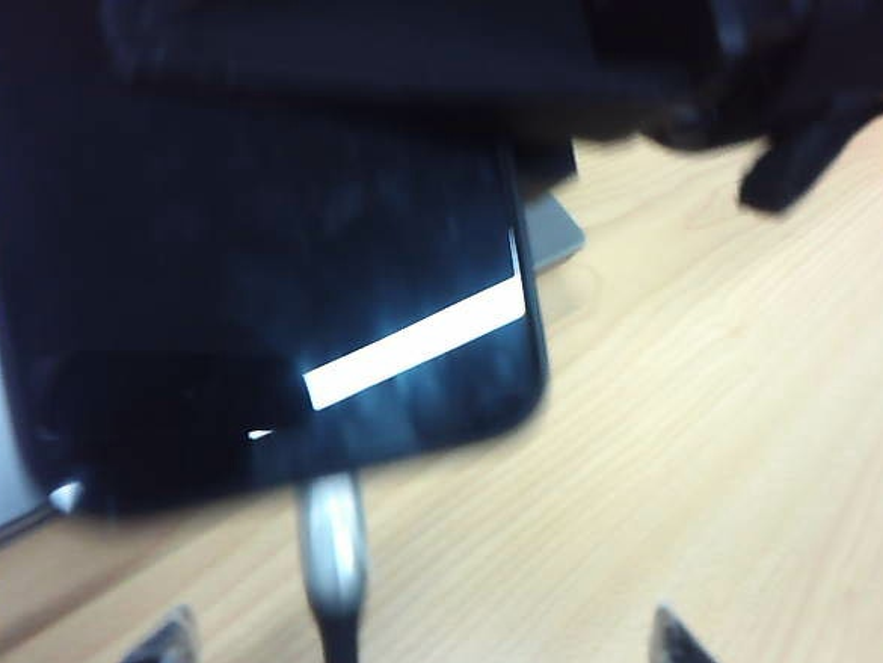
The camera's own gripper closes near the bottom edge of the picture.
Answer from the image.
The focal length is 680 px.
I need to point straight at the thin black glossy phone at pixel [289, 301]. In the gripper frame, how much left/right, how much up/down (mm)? left 18 millimeters / up 40 millimeters
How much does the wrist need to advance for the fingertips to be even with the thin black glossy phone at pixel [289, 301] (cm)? 2.4 centimeters
